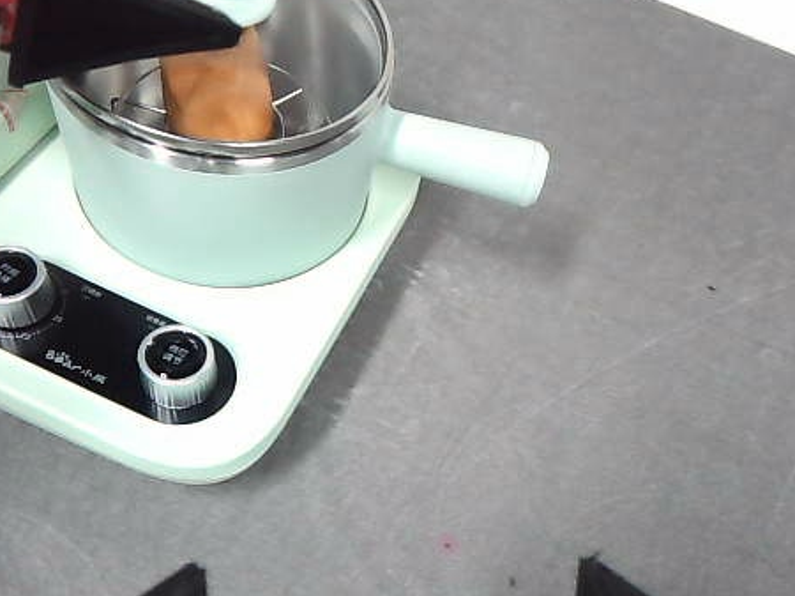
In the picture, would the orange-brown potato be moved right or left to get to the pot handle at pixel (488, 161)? right
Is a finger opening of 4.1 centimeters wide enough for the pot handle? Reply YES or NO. YES.
